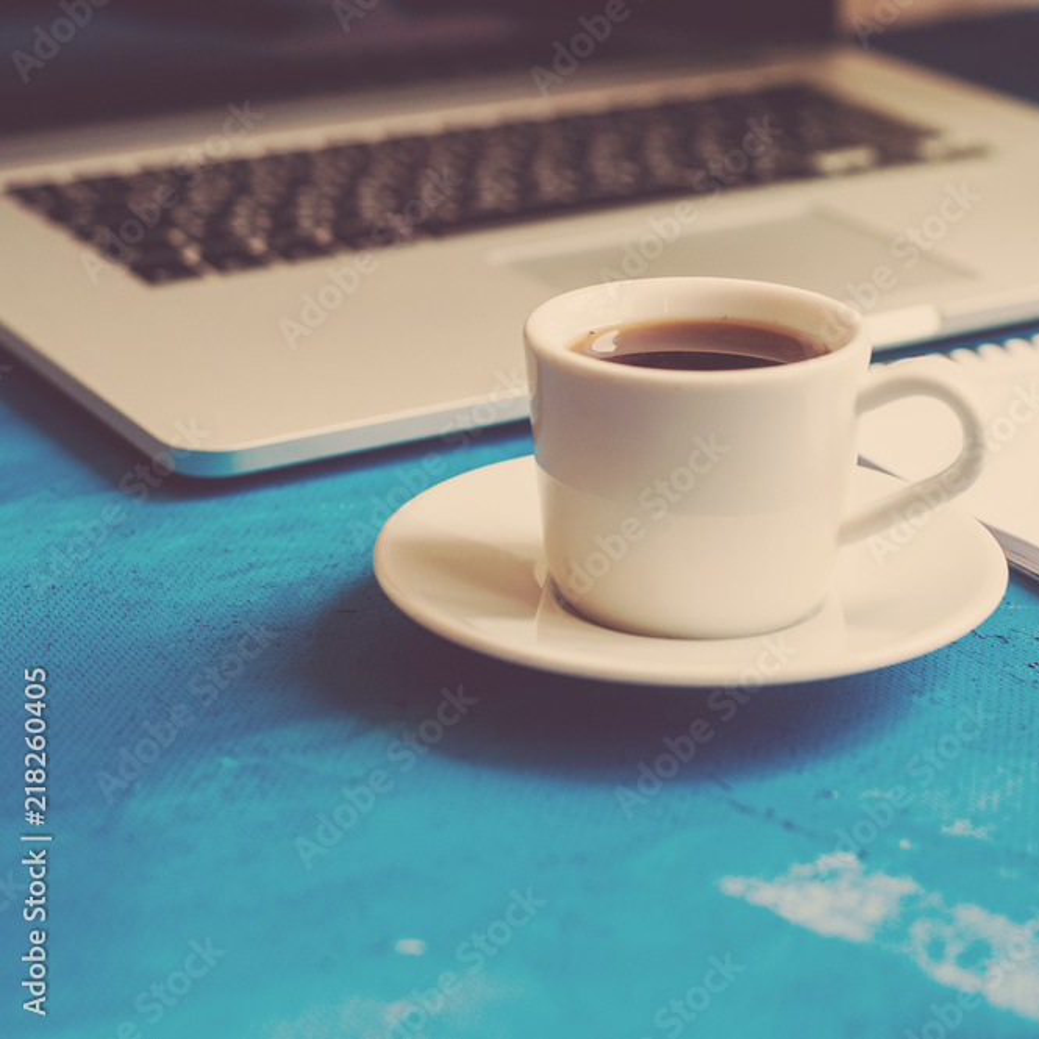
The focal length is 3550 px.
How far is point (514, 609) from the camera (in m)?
0.623
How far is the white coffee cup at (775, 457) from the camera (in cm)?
61.1
